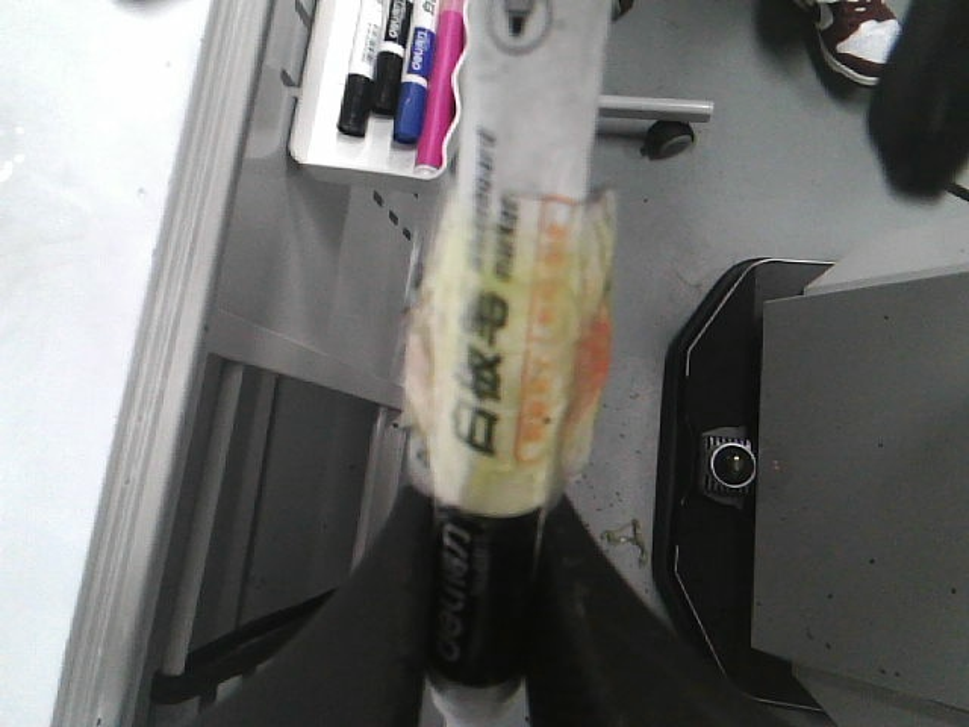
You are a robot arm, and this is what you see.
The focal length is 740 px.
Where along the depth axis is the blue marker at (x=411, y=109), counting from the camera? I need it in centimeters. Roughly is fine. 40
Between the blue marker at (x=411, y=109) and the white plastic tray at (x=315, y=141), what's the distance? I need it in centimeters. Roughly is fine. 5
